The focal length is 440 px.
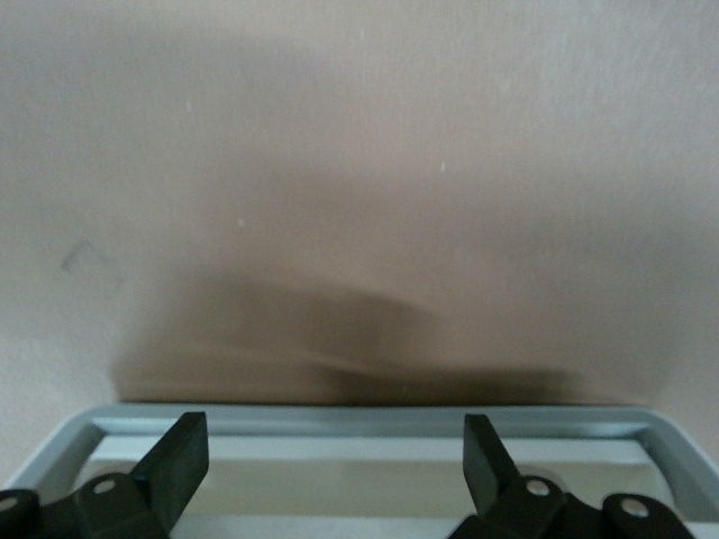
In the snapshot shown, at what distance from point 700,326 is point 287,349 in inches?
7.21

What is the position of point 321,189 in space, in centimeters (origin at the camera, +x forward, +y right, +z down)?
(16.8, -1.6, -3.3)

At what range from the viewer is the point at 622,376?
0.662 feet

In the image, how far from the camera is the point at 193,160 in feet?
0.540

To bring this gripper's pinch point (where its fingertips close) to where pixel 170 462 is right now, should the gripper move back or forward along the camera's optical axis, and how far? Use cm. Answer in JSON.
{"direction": "back", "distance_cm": 4.3}

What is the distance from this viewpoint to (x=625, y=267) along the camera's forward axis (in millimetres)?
177

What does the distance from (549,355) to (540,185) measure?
0.081m

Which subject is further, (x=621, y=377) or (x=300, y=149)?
(x=621, y=377)

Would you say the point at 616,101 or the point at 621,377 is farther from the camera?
the point at 621,377

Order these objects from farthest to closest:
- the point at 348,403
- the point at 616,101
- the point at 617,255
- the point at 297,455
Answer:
1. the point at 348,403
2. the point at 297,455
3. the point at 617,255
4. the point at 616,101

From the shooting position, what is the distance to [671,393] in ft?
0.672

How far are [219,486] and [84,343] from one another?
0.094 m

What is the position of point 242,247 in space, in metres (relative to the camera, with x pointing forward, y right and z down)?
(0.180, -0.050, -0.011)

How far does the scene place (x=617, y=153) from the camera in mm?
156

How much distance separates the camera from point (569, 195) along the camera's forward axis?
164 millimetres

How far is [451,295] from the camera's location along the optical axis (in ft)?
0.611

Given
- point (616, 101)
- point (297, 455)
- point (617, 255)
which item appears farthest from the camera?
point (297, 455)

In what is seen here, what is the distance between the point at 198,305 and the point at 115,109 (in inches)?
3.33

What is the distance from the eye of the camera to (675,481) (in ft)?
0.590

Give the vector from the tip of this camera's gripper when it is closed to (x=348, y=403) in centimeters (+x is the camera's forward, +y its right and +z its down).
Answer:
(5.2, 0.3, 0.2)

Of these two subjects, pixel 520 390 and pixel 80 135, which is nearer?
pixel 80 135

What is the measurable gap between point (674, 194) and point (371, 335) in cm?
13.2

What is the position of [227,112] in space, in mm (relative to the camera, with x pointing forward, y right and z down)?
(156, -49, -58)

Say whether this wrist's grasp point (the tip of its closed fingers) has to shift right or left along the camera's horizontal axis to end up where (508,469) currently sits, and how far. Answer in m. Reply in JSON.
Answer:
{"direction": "right", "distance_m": 0.050}

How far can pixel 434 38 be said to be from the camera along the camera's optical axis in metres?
0.143

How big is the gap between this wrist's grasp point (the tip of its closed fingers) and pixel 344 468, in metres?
0.043

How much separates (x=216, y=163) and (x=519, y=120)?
11.2 cm
